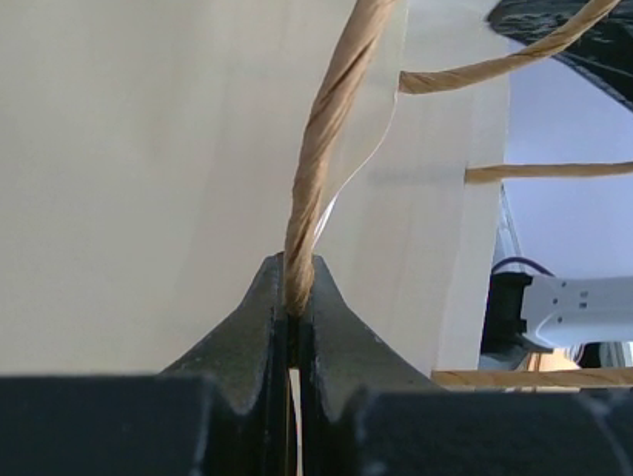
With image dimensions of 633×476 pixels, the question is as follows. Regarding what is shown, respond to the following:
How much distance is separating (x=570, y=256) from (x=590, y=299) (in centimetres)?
40.5

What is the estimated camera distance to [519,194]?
933mm

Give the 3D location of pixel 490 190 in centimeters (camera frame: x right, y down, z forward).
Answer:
(6.8, -1.9, 23.9)

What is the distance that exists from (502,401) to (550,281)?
0.618 metres

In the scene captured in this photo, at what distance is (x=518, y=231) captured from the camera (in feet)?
3.200

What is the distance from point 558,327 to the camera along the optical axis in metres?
0.594

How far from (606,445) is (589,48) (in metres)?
0.182

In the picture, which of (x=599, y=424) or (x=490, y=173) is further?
(x=490, y=173)

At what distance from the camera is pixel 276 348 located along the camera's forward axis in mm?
91

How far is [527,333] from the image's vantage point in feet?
2.014

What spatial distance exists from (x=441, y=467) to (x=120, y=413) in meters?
0.017

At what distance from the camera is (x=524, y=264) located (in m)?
0.997

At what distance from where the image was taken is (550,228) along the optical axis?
941 mm

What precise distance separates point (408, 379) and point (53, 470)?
0.056m

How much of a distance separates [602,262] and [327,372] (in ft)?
3.127

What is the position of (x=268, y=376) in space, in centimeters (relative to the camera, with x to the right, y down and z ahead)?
(-0.6, 1.8, 7.9)

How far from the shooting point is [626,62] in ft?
0.616

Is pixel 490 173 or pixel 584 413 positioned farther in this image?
pixel 490 173

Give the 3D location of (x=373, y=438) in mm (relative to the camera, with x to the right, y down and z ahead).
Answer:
(3, 11, 35)

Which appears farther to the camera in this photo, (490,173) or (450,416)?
(490,173)

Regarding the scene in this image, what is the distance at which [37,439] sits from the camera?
1.26 inches
